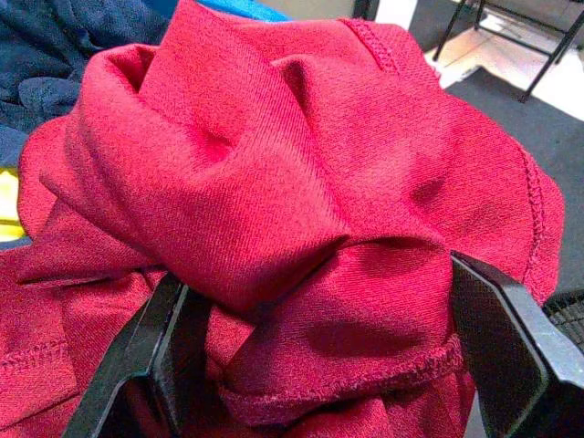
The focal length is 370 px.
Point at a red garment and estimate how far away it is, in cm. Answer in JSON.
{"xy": [275, 183], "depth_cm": 6.9}
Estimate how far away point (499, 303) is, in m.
0.078
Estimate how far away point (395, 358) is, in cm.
8.5
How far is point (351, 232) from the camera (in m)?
0.076
